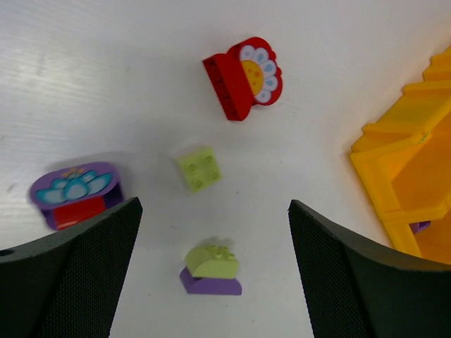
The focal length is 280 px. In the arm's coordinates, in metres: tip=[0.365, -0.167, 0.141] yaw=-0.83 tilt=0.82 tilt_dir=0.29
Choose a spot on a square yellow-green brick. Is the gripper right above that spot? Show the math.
Square yellow-green brick: pixel (199, 167)
Where the gripper would land: (162, 168)
Gap right in the picture ≈ 0.024 m
Gap up in the picture ≈ 0.005 m
Picture right, in the arm's axes = (cos(yaw), sin(yaw)) = (cos(-0.83), sin(-0.83)) = (0.675, -0.738)
Picture up, in the arm's axes = (-sin(yaw), cos(yaw)) = (0.738, 0.675)
Move = gap right * picture right + gap up * picture up = 0.024 * (0.675, -0.738) + 0.005 * (0.738, 0.675) = (0.020, -0.014) m
Goal = tip + move = (0.365, -0.167) + (0.020, -0.014) = (0.385, -0.181) m
Length of the move = sqrt(0.020^2 + (-0.014)^2) = 0.024 m
Lined up (within 0.02 m)? 0.024 >= 0.02, so no
